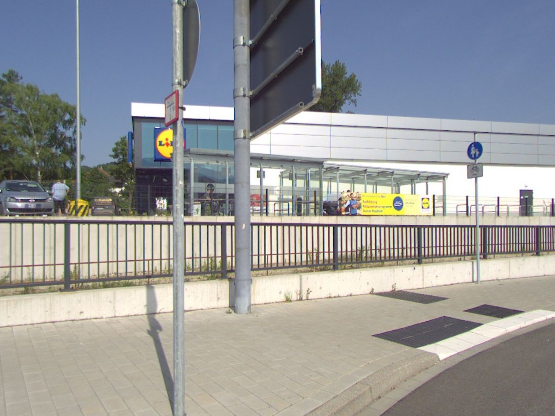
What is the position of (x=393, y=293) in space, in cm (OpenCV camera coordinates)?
(222, 160, 876)

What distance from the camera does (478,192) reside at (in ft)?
110

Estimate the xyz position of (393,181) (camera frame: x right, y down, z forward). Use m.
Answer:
(7.91, -1.75, 31.46)

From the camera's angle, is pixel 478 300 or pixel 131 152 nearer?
pixel 478 300

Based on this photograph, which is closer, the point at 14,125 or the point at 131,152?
the point at 131,152

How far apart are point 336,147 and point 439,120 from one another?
8.03 metres

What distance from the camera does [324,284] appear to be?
8160mm

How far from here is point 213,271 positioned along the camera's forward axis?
6.97 meters

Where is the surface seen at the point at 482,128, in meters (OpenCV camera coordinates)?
(14.59, -5.48, 33.44)

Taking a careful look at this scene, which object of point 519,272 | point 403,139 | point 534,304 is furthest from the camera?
point 403,139

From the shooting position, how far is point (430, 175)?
2825cm

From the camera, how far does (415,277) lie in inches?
377

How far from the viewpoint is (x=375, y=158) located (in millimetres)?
31163

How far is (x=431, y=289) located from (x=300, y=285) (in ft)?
10.4

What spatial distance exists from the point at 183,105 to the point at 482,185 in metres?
34.4

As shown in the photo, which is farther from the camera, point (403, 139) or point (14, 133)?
point (14, 133)

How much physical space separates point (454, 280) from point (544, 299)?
1998 millimetres

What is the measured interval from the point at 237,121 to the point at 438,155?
2847 centimetres

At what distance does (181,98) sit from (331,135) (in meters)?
27.5

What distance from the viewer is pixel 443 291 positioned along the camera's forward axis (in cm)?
912

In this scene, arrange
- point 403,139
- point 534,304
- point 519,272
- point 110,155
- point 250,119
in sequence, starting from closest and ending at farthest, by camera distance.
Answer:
point 250,119 < point 534,304 < point 519,272 < point 403,139 < point 110,155

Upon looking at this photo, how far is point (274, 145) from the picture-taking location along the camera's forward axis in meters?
28.8

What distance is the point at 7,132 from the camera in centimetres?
6436
